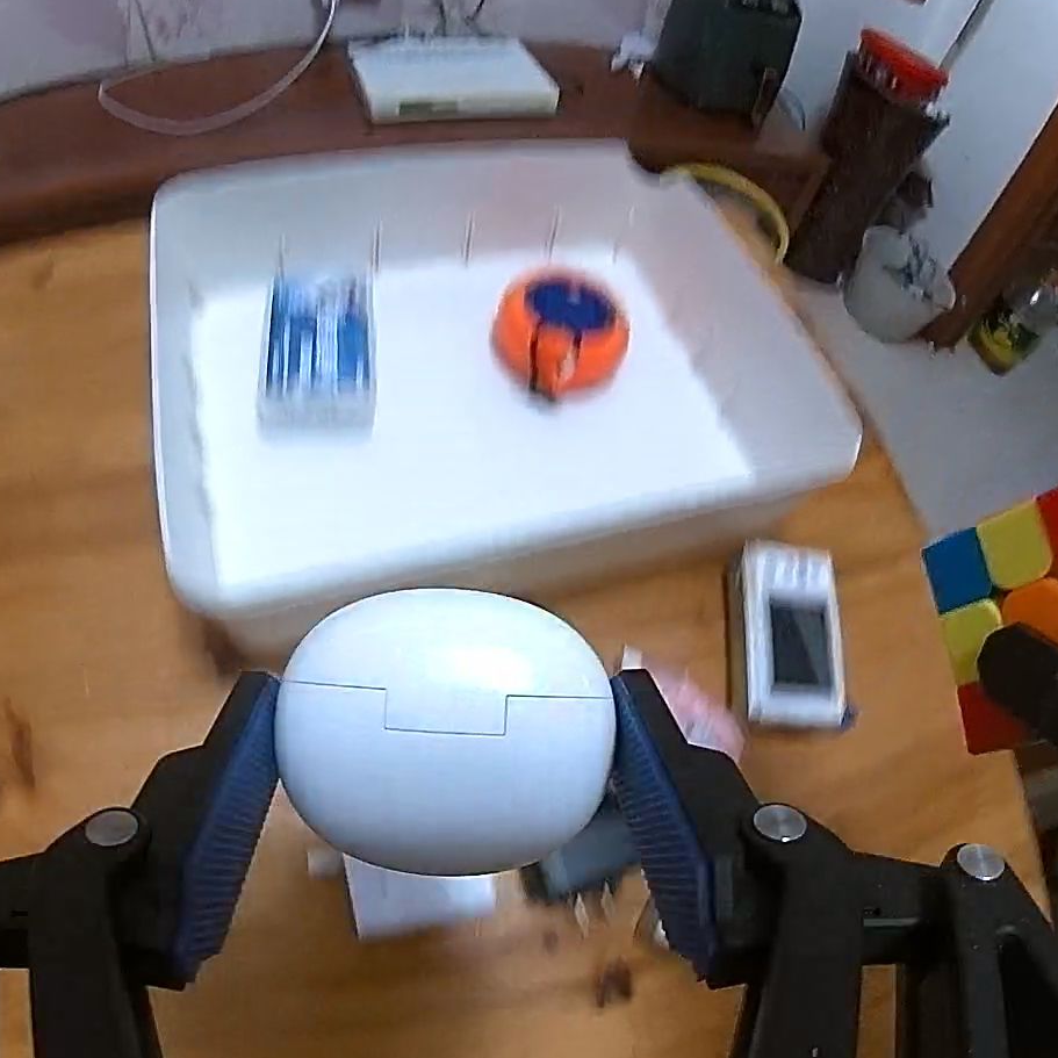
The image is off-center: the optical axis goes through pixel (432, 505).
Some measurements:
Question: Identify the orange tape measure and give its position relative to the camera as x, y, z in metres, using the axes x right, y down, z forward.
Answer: 0.064, -0.093, 0.368

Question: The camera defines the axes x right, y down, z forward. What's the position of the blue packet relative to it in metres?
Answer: -0.061, -0.081, 0.352

